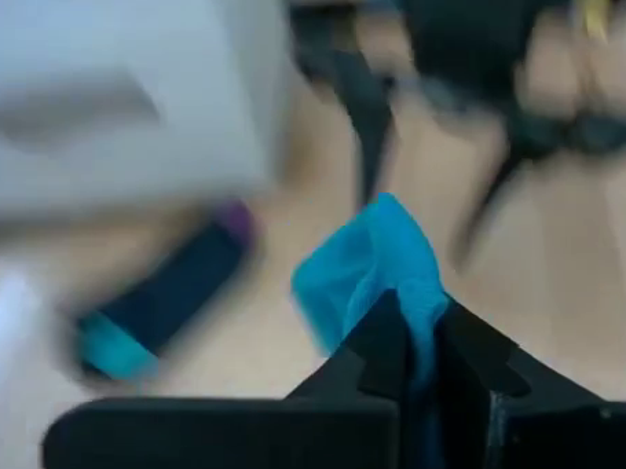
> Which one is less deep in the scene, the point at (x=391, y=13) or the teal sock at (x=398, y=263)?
The closer one is the teal sock at (x=398, y=263).
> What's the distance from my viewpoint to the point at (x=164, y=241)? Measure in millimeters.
Depth: 372 mm.
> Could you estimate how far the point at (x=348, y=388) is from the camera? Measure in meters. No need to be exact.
Looks like 0.06 m.
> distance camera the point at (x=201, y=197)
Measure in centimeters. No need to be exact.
Somewhere near 40 cm.
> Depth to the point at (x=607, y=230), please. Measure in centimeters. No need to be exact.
28 cm from the camera.
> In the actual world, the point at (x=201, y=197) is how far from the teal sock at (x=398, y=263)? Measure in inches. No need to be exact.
Straight line: 13 in.
